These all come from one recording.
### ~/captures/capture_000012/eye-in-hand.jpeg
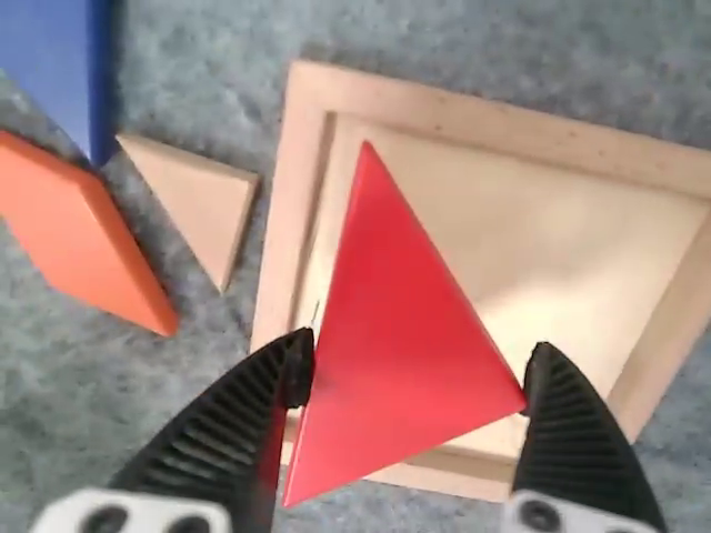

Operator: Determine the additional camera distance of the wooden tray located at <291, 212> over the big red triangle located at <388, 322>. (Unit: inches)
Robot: 0.9
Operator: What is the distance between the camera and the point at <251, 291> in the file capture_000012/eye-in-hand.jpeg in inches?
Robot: 5.8
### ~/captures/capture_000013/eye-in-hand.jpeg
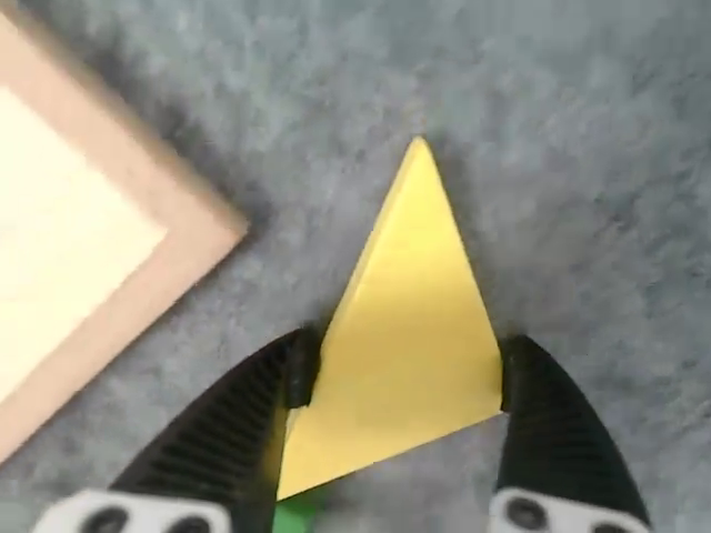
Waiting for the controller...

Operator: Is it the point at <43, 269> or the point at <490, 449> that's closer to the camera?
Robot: point at <43, 269>
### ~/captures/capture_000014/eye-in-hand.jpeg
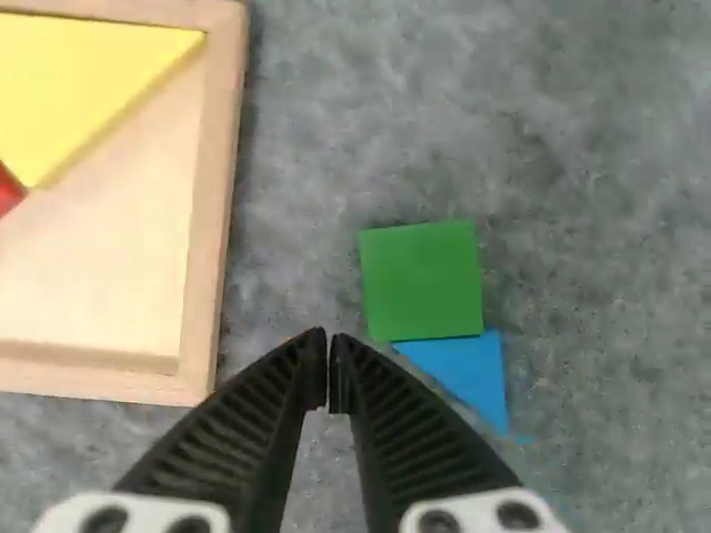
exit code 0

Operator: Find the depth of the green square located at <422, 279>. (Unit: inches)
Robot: 6.1
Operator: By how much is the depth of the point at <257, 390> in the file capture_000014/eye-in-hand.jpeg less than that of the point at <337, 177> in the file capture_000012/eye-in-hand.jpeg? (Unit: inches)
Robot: 1.0
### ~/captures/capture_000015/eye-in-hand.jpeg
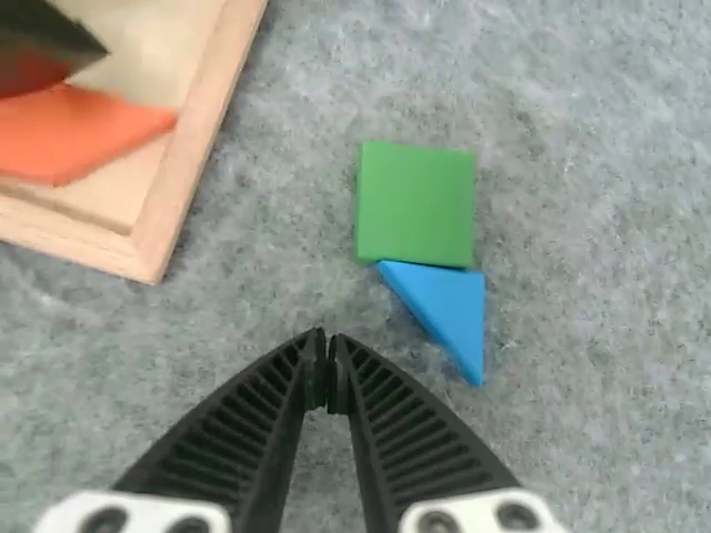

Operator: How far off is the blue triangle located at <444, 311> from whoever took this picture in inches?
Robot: 5.9
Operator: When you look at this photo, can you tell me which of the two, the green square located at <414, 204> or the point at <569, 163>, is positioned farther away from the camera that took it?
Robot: point at <569, 163>
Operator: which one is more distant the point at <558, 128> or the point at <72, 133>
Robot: point at <558, 128>
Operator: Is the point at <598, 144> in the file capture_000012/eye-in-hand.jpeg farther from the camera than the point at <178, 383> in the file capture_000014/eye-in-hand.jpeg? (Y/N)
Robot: N
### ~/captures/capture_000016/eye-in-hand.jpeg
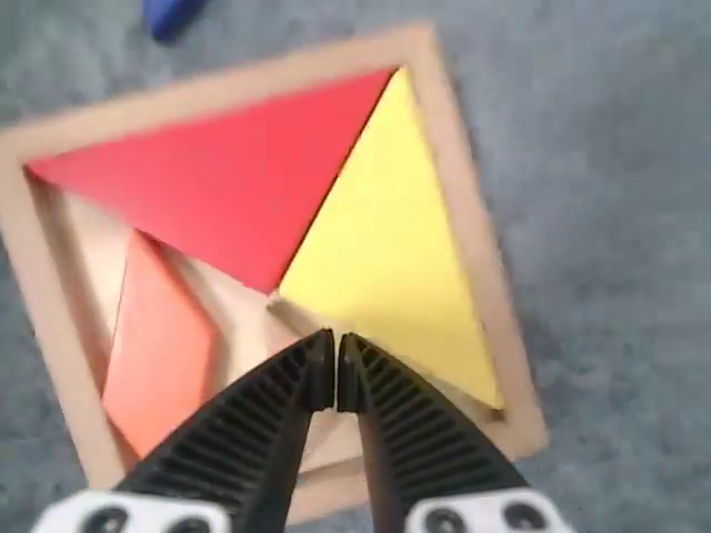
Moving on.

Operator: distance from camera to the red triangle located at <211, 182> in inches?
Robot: 5.1
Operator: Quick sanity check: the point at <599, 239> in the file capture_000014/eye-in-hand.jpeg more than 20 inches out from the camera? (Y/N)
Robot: N
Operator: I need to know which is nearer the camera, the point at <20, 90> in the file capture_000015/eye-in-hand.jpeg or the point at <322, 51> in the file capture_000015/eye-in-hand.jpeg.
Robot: point at <20, 90> in the file capture_000015/eye-in-hand.jpeg
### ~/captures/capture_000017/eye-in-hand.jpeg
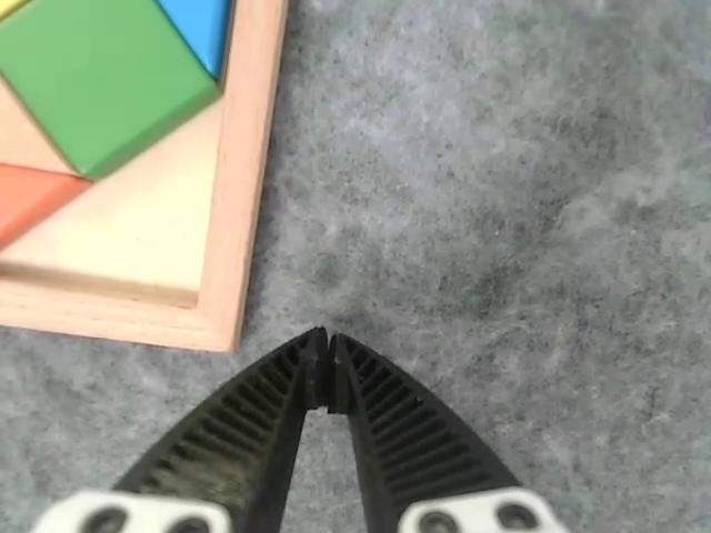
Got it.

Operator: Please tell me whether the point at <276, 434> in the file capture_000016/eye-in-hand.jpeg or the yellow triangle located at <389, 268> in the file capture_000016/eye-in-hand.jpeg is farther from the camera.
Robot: yellow triangle located at <389, 268> in the file capture_000016/eye-in-hand.jpeg
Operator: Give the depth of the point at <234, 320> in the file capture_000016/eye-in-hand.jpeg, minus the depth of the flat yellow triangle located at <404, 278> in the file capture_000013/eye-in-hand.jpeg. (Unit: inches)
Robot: 1.5
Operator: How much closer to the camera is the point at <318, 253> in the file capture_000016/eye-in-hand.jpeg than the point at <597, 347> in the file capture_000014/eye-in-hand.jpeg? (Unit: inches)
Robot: 1.5
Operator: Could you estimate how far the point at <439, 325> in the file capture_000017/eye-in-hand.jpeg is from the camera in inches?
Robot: 5.2
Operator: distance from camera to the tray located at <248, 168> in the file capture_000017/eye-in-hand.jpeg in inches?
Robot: 4.5
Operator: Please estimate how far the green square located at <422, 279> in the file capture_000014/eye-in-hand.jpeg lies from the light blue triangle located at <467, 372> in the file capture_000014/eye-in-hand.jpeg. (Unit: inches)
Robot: 1.3
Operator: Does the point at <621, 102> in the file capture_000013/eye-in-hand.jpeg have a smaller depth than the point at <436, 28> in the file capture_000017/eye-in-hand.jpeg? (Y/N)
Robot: Y
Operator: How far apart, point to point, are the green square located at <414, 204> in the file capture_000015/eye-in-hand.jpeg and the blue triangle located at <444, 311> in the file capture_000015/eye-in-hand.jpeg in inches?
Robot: 1.3
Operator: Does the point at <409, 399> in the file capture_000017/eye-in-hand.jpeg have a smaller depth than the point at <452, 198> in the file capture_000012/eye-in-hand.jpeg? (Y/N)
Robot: Y
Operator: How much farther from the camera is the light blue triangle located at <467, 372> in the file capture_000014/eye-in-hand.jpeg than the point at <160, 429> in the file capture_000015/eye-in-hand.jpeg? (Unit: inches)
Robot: 1.0
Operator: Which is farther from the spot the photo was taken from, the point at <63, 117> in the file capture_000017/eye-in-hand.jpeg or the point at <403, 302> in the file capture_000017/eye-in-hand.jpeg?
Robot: point at <403, 302> in the file capture_000017/eye-in-hand.jpeg
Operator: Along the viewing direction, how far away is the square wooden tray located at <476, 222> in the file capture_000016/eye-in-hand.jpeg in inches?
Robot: 5.4
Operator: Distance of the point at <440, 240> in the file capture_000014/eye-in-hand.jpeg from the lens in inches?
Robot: 6.0
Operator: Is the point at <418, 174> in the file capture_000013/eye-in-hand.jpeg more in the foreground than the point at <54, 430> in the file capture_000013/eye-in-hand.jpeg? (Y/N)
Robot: Y
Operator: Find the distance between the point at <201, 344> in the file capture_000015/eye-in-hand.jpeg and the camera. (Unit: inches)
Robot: 5.4
